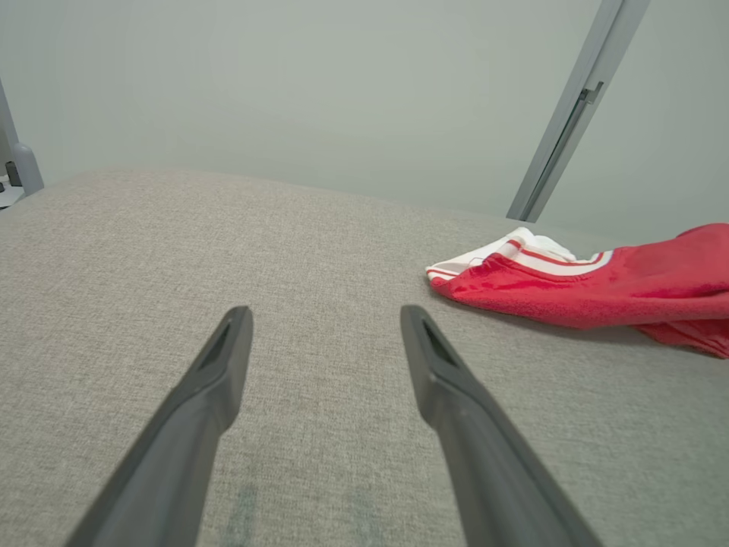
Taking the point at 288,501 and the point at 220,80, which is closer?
the point at 288,501

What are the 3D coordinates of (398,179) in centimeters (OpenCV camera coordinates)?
(6.3, -17.6, 71.9)

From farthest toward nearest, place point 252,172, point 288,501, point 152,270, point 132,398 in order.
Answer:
point 252,172, point 152,270, point 132,398, point 288,501

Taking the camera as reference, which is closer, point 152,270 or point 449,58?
point 152,270

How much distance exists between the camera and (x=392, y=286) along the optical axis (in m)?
0.273

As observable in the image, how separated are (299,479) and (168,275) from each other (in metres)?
0.164

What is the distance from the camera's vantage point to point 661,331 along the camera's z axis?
0.274m

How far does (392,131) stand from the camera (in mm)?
670

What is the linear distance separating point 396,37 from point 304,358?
0.573 meters

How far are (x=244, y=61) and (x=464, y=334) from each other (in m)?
0.593

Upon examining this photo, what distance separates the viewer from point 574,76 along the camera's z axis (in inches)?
24.62

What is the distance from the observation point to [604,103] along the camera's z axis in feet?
2.139

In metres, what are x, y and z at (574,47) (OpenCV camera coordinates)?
(0.323, -0.348, 0.600)

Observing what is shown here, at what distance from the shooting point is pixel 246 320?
0.094 m

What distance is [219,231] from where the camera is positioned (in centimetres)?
30.0

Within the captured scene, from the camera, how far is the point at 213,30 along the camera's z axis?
0.582m

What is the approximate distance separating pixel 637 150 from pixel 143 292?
2.660 feet

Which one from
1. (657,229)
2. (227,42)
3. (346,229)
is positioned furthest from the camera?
(657,229)

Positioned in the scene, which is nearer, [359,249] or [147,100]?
[359,249]

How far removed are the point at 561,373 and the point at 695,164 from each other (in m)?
0.718

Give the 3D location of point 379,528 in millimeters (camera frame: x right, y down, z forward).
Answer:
(6, 104, 147)

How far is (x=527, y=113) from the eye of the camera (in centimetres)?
65.6

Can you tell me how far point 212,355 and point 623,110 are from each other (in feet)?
2.615
